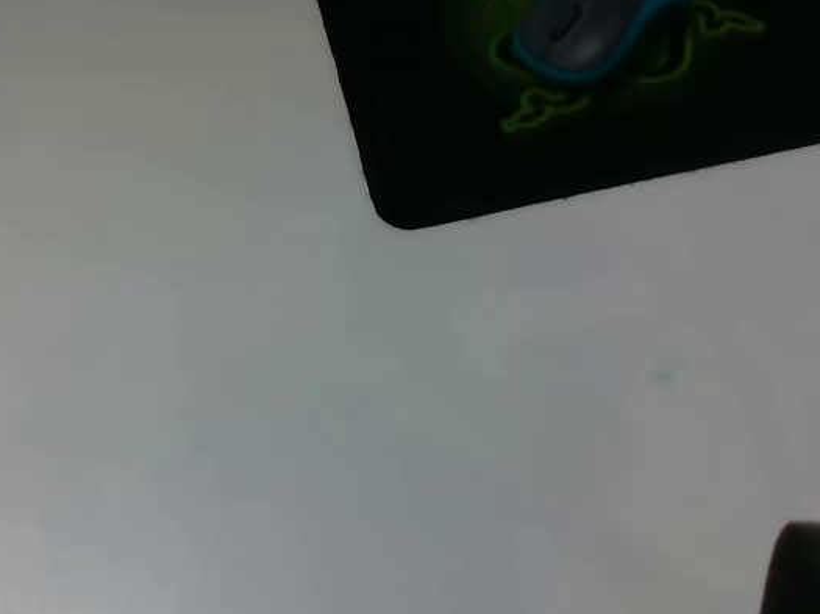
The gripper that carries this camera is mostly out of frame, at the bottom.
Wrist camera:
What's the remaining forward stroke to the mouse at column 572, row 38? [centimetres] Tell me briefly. About 40.2 centimetres.
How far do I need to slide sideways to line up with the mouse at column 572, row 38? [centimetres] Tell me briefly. My estimate is 12.0 centimetres right.
